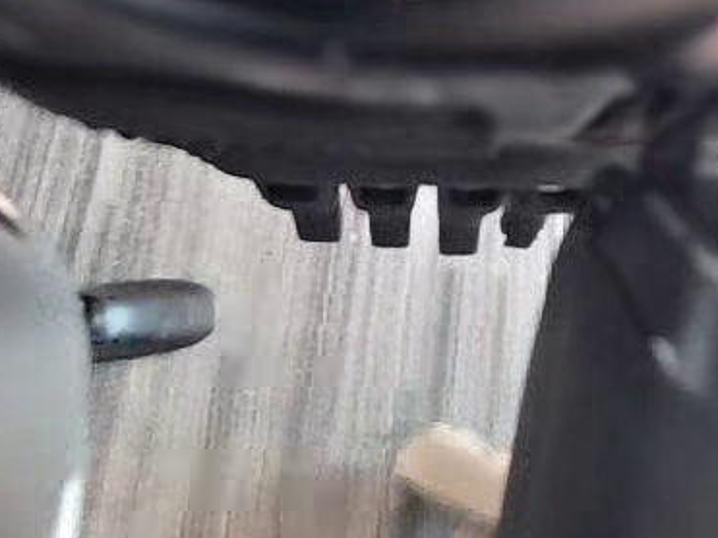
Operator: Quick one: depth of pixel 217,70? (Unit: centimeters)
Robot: Depth: 5.4 cm.
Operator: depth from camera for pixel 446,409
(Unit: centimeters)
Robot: Pixel 446,409 sits about 67.0 cm away.
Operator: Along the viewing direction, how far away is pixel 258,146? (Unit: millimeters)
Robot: I'd say 68 mm.
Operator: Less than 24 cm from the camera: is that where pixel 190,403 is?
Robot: nope
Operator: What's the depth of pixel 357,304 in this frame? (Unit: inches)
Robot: Its depth is about 25.5 in.
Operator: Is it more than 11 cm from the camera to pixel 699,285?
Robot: nope
